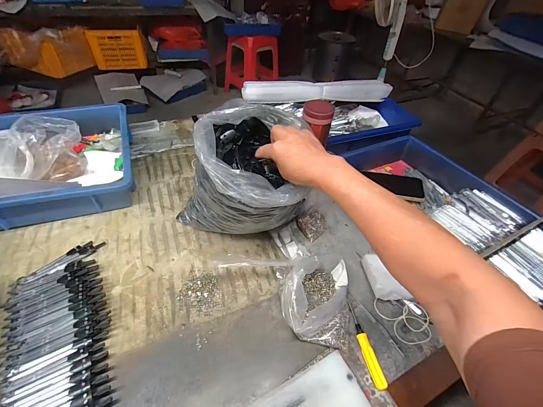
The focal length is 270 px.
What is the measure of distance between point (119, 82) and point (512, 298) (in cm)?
234.7

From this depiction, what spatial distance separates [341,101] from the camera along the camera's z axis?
0.79 meters

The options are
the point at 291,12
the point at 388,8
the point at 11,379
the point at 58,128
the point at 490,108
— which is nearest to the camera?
the point at 11,379

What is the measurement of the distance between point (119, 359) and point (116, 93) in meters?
1.85

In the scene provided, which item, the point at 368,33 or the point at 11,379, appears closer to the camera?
the point at 11,379

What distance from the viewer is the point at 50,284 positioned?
403 millimetres

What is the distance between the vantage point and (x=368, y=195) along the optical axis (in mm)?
301

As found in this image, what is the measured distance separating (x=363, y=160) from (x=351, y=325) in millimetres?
402

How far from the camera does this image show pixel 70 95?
1892 millimetres

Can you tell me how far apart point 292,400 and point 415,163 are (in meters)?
0.60

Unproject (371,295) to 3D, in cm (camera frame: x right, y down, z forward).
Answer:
(16.7, 15.3, 45.0)

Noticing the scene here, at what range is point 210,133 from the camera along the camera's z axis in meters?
0.37

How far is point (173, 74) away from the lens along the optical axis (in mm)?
2017

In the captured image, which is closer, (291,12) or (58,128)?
(58,128)

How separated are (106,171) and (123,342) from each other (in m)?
0.37

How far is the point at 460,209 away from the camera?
0.53 metres

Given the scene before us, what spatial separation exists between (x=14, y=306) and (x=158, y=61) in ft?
7.26

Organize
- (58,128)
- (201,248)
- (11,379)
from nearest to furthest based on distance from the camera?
(11,379) < (201,248) < (58,128)

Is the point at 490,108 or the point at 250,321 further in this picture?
the point at 490,108

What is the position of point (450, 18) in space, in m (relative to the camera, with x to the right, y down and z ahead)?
(1.110, -1.142, 1.670)

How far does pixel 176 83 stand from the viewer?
6.480 feet

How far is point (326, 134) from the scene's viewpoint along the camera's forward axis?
1.797 feet

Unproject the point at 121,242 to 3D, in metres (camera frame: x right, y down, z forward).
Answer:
(-0.272, 0.071, 0.490)
